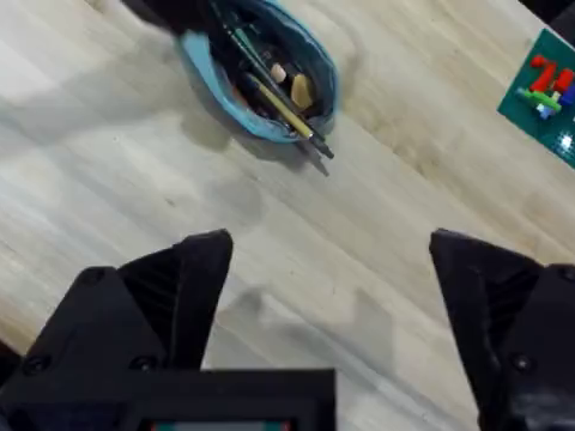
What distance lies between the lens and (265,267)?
0.488 metres

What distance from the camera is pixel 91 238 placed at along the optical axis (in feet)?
1.546

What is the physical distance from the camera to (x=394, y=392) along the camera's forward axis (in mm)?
482

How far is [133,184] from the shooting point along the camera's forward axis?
0.486 metres

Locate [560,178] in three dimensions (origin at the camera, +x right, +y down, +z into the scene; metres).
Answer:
(0.365, -0.049, 0.555)

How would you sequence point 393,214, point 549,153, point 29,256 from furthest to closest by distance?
point 549,153 → point 393,214 → point 29,256

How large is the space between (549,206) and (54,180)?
0.588m

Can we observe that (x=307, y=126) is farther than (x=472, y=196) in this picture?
No

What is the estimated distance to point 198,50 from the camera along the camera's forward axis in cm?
48.3

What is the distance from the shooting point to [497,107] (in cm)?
56.1

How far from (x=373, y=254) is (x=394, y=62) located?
251 millimetres

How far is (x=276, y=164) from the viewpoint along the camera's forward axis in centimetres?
50.9

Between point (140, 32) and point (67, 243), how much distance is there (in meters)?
0.249

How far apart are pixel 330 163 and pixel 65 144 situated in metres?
0.286

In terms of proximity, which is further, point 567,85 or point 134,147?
point 567,85

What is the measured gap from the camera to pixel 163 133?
499 mm

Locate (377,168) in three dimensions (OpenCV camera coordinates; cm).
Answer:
(11.0, -5.8, 52.5)

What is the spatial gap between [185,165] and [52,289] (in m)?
0.179

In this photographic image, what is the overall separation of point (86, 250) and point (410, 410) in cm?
38.6

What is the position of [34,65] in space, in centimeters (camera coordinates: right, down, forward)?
(-27.0, -16.2, 49.4)

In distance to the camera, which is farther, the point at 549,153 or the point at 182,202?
the point at 549,153

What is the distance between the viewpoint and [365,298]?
496 mm

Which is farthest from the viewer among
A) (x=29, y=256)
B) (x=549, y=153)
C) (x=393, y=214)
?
(x=549, y=153)
